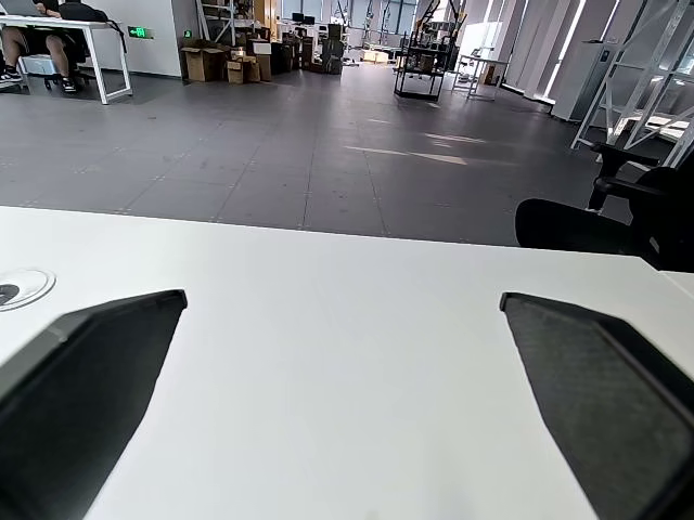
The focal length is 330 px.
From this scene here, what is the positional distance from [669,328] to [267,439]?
0.427 metres

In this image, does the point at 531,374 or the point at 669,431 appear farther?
the point at 531,374

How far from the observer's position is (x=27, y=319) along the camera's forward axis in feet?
0.837

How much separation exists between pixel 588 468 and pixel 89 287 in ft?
1.167

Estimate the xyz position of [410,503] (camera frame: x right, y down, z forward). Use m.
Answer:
(0.036, 0.128, 0.187)

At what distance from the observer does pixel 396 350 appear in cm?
27.5

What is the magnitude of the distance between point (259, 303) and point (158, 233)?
16.4cm

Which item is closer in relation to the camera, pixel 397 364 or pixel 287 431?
pixel 287 431

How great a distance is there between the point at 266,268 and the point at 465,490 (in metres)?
0.251

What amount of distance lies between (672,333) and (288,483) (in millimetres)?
416

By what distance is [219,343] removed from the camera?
0.835ft

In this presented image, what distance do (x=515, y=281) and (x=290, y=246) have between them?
0.867 feet

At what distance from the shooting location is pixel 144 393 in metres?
0.082

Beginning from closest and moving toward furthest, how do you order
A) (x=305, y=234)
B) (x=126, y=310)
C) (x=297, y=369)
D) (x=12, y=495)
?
(x=12, y=495), (x=126, y=310), (x=297, y=369), (x=305, y=234)

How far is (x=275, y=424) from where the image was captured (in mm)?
212

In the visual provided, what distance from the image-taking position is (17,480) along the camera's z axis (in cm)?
4.7

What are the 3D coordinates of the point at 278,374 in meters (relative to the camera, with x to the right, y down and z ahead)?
(-0.050, 0.071, 0.240)

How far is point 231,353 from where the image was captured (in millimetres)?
248

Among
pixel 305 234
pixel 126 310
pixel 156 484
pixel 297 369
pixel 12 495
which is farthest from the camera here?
pixel 305 234

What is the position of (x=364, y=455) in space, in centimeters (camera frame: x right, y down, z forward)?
(1.1, 11.0, 20.4)

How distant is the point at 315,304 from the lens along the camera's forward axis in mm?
306

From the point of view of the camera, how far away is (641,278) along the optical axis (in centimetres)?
42.7

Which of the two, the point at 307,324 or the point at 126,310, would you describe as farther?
the point at 307,324
